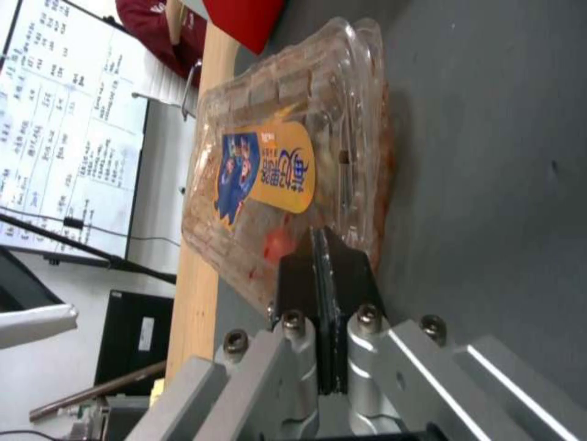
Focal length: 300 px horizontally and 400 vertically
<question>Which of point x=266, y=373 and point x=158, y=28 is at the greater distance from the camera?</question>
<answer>point x=158, y=28</answer>
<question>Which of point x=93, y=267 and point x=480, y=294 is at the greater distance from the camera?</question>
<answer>point x=93, y=267</answer>
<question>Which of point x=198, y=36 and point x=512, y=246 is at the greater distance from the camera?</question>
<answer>point x=198, y=36</answer>
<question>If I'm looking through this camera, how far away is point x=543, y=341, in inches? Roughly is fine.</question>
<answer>approx. 3 inches</answer>
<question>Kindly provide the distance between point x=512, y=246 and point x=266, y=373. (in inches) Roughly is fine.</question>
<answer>approx. 3 inches</answer>
